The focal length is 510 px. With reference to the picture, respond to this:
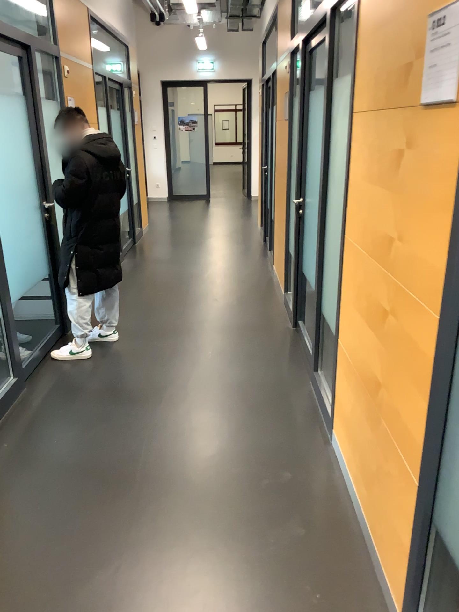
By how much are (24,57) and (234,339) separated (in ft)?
7.88

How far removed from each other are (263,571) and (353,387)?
78cm

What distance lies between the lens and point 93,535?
2.01 m

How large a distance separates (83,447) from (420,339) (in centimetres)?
187

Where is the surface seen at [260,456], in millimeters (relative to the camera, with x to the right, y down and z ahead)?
(157, 772, 2490)

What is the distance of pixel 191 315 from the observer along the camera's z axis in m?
4.36

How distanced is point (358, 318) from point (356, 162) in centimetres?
61

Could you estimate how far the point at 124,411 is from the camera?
2900mm

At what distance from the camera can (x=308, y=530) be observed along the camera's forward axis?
6.61 ft

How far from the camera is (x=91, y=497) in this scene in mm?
2221

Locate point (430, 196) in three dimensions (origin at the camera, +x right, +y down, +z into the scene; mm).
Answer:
(507, -259, 1274)

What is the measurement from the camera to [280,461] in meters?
2.45

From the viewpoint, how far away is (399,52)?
147cm

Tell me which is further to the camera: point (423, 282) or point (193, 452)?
point (193, 452)

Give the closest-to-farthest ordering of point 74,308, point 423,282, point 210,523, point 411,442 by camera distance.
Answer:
point 423,282, point 411,442, point 210,523, point 74,308

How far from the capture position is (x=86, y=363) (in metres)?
3.52

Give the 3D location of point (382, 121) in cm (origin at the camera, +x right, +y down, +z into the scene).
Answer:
(50, -58, 165)

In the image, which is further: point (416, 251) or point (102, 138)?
point (102, 138)

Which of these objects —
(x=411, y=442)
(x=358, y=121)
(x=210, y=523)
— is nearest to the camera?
(x=411, y=442)

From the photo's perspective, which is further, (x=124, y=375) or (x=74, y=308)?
(x=74, y=308)

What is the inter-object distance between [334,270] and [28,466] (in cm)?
173

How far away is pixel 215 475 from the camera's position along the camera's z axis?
7.74ft

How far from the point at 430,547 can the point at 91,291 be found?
2793mm
